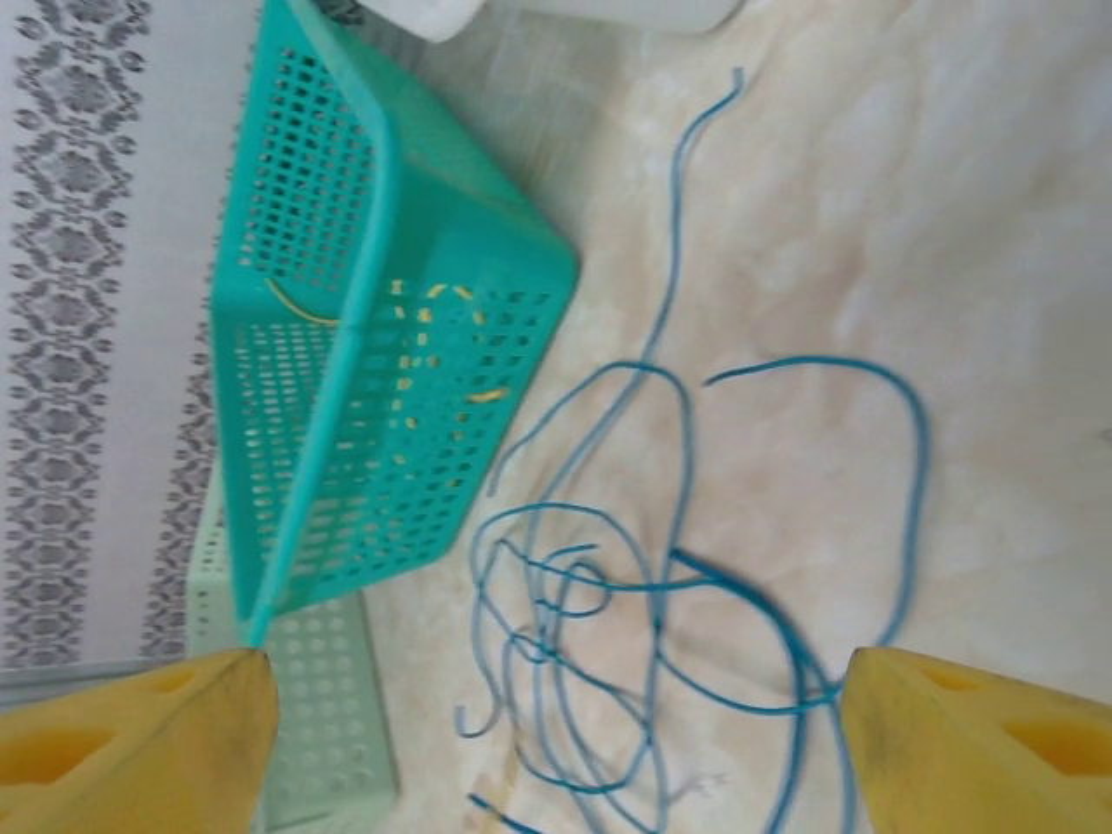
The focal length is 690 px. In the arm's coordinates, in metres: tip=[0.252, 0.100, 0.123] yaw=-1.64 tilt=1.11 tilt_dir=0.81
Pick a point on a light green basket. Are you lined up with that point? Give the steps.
Light green basket: pixel (330, 777)
Where the gripper would land if it went straight down: (978, 618)
Error right in the picture ~ -0.344 m
Error up in the picture ~ -0.122 m
Picture right, in the arm's axes = (cos(yaw), sin(yaw)) = (cos(-1.64), sin(-1.64)) = (-0.069, -0.998)
Picture up, in the arm's axes = (-sin(yaw), cos(yaw)) = (0.998, -0.069)
Move = error right * picture right + error up * picture up = -0.344 * (-0.069, -0.998) + (-0.122) * (0.998, -0.069) = (-0.098, 0.352) m
Target = tip + move = (0.252, 0.100) + (-0.098, 0.352) = (0.154, 0.452) m
Length of the move = sqrt((-0.098)**2 + 0.352**2) = 0.365 m
Lined up (within 0.02 m)? 0.365 >= 0.02, so no
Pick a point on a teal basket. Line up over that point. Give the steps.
Teal basket: pixel (391, 287)
Where the gripper would land if it went straight down: (978, 618)
Error right in the picture ~ -0.134 m
Error up in the picture ~ 0.102 m
Picture right, in the arm's axes = (cos(yaw), sin(yaw)) = (cos(-1.64), sin(-1.64)) = (-0.069, -0.998)
Picture up, in the arm's axes = (-sin(yaw), cos(yaw)) = (0.998, -0.069)
Move = error right * picture right + error up * picture up = -0.134 * (-0.069, -0.998) + 0.102 * (0.998, -0.069) = (0.111, 0.127) m
Target = tip + move = (0.252, 0.100) + (0.111, 0.127) = (0.363, 0.227) m
Length of the move = sqrt(0.111**2 + 0.127**2) = 0.169 m
Lined up before the move (within 0.02 m)? 0.169 >= 0.02, so no
